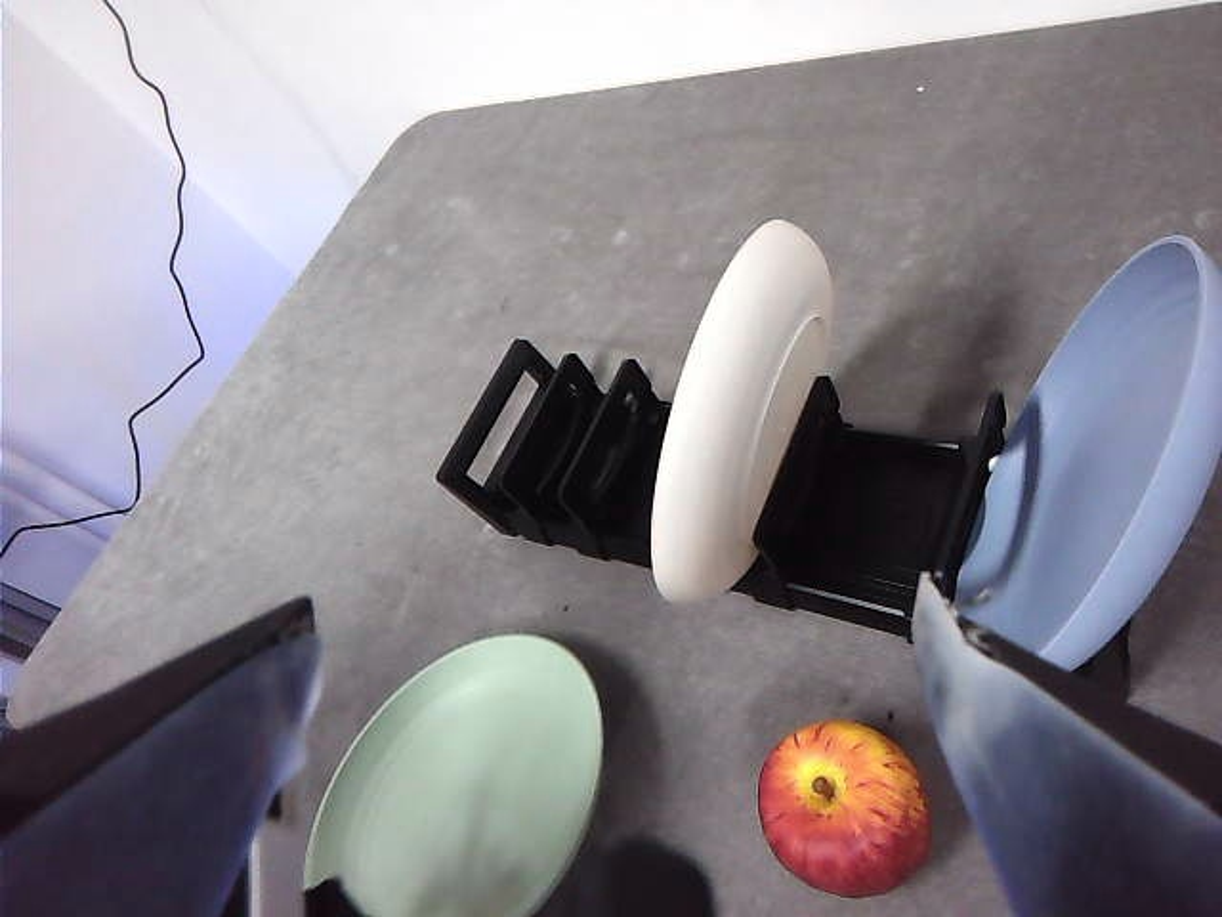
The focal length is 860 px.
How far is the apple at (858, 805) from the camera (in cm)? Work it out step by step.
Actual size ≈ 7.0 cm
Endpoints: (763, 825), (922, 793)
Size in the image = √((922 − 763)² + (825 − 793)²) = 162 px
Distance from the camera = focal length × actual size ÷ size in the image = 860 × 7.0 ÷ 162 = 37.2 cm
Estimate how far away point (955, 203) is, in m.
0.592
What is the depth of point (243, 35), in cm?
108.2
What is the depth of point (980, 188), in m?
0.589
